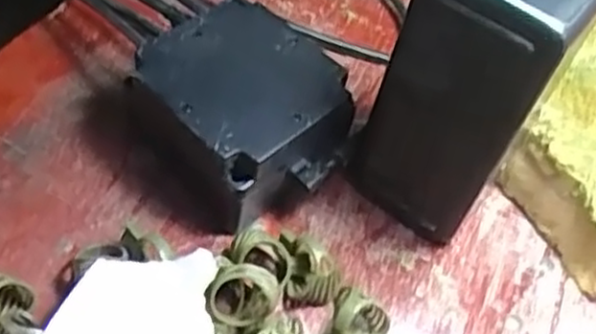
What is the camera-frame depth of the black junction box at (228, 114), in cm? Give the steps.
Opposite edges: (145, 43), (272, 199)
Actual size across the line of sight ≈ 9.0 cm
Apparent size = √((272 − 145)² + (199 − 43)²) = 201 px
Focal length ≈ 750 px
Depth = focal length × actual size / apparent size = 750 × 9.0 / 201 = 33.6 cm
